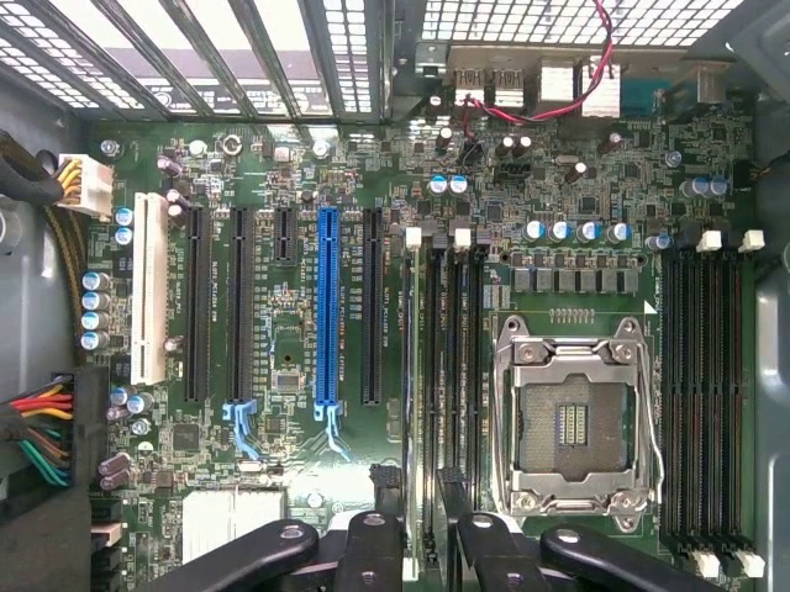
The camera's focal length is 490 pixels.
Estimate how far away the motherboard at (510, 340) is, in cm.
23.7
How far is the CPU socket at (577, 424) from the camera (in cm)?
23.4
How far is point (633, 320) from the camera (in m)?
0.235
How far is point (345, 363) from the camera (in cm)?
23.3
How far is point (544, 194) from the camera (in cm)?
23.6
